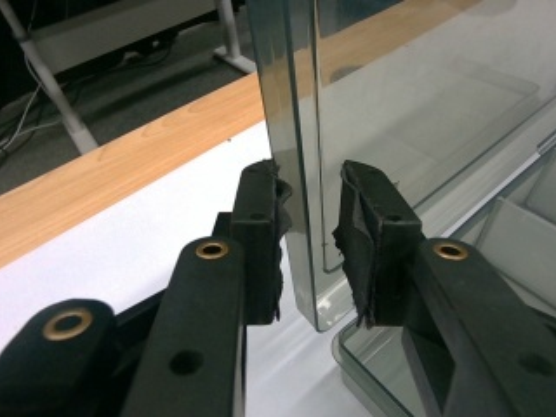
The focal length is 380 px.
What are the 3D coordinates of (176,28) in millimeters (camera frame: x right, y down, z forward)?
(-522, -926, 1942)

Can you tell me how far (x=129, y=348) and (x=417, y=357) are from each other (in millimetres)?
55

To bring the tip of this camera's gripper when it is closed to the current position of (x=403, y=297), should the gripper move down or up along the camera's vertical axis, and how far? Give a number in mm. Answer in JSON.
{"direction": "down", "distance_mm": 18}

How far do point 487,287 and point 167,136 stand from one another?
302 millimetres

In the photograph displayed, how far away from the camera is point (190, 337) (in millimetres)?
55

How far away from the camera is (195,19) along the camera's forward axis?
6.151 feet

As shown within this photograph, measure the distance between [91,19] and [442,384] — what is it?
1616 mm

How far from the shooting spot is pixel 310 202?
0.107 meters

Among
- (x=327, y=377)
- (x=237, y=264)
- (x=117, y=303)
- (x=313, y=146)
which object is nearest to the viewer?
(x=237, y=264)

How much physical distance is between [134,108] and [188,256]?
1693 millimetres

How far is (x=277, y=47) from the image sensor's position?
3.28 inches

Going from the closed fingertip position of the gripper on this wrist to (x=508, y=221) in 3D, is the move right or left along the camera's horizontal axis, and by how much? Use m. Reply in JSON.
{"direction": "right", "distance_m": 0.089}

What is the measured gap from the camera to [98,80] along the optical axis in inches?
70.85

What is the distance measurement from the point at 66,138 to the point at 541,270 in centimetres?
165.9

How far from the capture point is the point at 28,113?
5.277 ft

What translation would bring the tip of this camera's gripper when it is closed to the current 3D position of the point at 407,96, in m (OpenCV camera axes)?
(0.031, -0.039, 0.011)

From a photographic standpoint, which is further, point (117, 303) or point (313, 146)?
point (117, 303)

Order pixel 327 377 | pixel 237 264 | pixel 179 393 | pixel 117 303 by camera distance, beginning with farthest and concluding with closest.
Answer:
pixel 117 303, pixel 327 377, pixel 237 264, pixel 179 393

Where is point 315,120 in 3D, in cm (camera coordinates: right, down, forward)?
(0.9, -2.2, 9.5)

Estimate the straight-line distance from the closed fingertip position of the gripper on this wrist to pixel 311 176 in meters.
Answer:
0.014

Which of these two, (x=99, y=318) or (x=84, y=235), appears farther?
(x=84, y=235)

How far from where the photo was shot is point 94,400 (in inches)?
2.22

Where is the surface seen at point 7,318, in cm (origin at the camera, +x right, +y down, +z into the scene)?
(-14.0, 5.7, 19.6)

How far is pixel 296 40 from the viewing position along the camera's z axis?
8.2 centimetres

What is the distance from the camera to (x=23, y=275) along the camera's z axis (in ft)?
0.704

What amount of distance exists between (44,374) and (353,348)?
9.8 centimetres

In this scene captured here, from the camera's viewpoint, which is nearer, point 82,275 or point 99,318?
point 99,318
